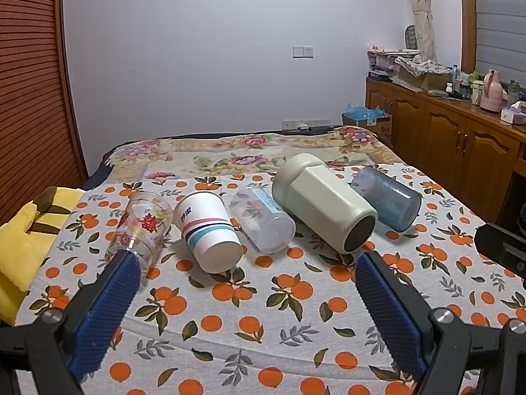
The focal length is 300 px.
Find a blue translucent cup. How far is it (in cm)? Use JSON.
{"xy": [386, 198], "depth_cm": 37.7}
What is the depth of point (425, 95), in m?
1.596
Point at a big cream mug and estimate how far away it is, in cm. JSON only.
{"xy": [323, 207], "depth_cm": 34.0}
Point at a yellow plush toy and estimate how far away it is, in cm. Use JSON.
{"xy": [21, 239], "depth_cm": 45.1}
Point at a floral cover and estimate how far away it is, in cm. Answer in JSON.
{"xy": [251, 152], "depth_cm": 137.5}
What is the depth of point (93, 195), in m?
0.484
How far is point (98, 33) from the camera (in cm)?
185.3
